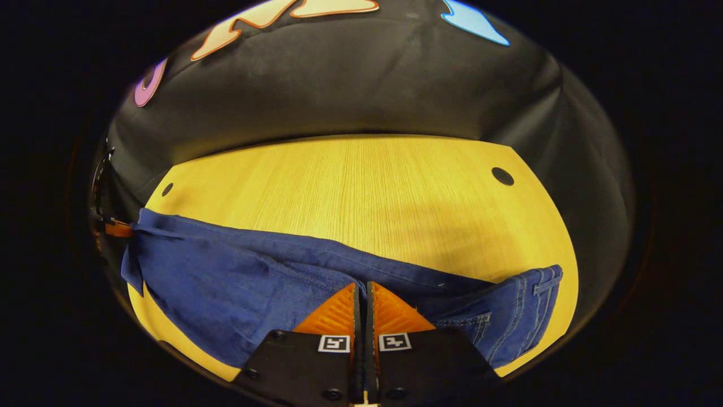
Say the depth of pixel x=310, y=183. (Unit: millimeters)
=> 266 millimeters
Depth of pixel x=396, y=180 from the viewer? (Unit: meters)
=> 0.27 meters
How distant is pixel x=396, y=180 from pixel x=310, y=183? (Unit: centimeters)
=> 13 centimeters
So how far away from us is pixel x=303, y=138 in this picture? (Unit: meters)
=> 0.35 meters
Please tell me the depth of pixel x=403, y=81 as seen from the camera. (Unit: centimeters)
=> 24 centimeters
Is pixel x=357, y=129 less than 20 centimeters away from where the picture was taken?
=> no
